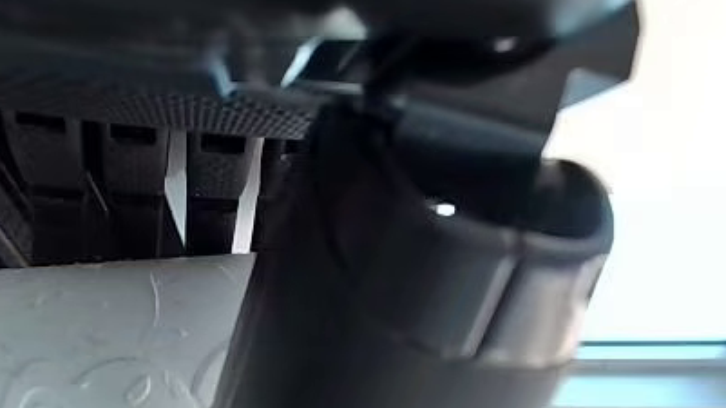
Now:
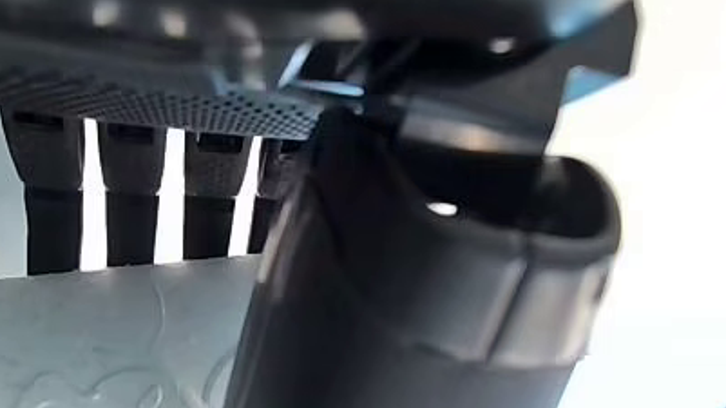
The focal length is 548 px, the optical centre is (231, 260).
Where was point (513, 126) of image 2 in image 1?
on the gripper
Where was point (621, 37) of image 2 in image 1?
on the gripper
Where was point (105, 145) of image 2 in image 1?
on the gripper
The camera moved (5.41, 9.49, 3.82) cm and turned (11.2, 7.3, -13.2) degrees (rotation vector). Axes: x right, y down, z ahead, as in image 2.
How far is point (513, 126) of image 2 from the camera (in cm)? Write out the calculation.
In image 1: it moves with the camera, so can't triangulate
Depth ~ 5.5 cm
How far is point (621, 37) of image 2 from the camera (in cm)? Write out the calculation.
In image 1: it moves with the camera, so can't triangulate
Depth ~ 5.3 cm
